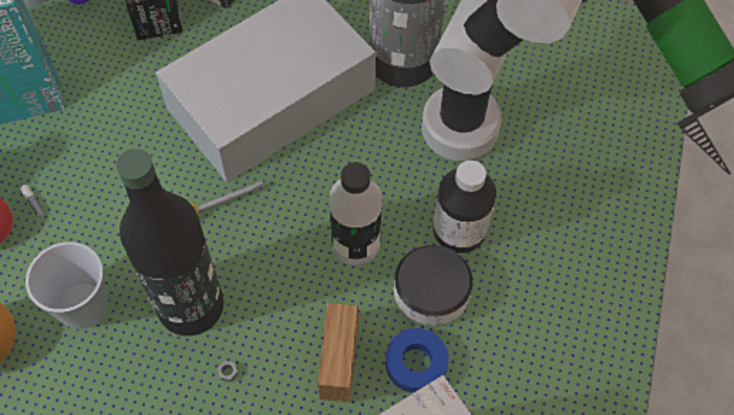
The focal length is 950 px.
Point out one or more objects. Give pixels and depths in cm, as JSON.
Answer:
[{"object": "bottle", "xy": [464, 208], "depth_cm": 100.6}]

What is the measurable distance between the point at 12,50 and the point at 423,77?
48.9 centimetres

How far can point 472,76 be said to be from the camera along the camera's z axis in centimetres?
100.6

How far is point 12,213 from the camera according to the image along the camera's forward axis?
107.7 centimetres

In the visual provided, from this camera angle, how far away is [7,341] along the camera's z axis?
3.228ft

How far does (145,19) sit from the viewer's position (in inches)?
47.24

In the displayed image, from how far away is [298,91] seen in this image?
1.10 metres

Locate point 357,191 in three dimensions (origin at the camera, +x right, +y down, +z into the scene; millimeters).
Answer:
(-9, -16, 957)

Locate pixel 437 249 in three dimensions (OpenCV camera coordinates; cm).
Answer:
(7.7, 4.6, 105.0)

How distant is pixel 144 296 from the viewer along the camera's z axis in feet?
3.47

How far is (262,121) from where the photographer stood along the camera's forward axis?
1.08m

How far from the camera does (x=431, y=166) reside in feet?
3.75
